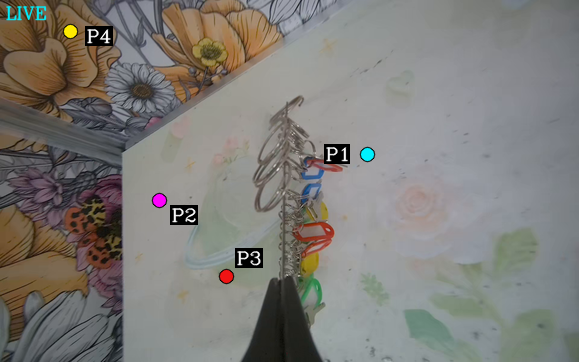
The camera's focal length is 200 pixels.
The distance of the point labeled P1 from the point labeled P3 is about 27.5cm.
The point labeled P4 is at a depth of 31.0cm.
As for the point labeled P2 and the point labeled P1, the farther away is the point labeled P2.
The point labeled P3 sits 32.2cm from the camera.
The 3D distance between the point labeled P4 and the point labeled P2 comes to 28.6cm.
